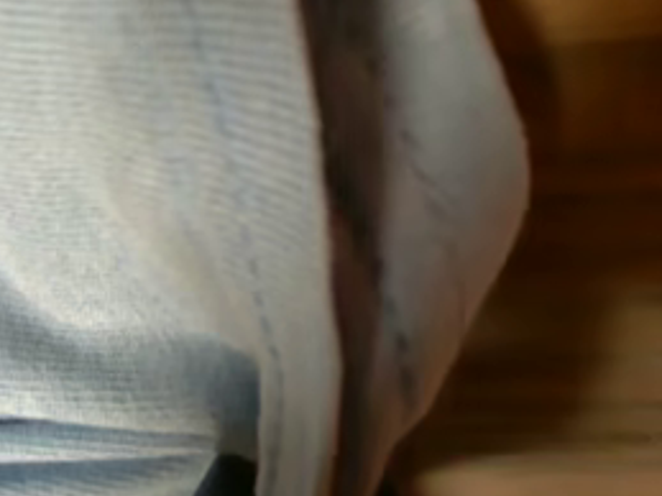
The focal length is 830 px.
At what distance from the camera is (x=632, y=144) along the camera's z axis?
2.91 inches

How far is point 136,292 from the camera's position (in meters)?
0.086

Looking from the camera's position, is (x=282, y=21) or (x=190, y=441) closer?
(x=282, y=21)

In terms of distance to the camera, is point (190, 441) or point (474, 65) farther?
point (190, 441)

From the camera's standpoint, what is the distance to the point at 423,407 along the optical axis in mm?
88

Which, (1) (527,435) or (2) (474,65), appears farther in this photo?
(1) (527,435)

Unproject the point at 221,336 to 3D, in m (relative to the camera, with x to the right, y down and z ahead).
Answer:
(-0.011, 0.009, 0.085)

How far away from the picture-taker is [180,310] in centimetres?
8.5

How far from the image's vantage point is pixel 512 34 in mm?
71

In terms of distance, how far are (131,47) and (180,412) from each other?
0.040 meters

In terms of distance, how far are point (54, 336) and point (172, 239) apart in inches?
0.83

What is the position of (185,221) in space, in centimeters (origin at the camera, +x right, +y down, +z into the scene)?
(-1.4, -0.3, 7.9)

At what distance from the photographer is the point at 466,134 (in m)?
0.074

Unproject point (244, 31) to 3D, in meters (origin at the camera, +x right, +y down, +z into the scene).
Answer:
(-0.007, -0.018, 0.069)

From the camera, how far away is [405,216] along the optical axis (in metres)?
0.077

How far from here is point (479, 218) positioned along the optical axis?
0.077m

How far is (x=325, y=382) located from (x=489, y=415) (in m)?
0.021

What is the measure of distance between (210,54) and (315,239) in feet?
0.062

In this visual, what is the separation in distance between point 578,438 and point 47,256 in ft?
0.195

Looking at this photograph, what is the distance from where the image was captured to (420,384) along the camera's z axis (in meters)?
0.085
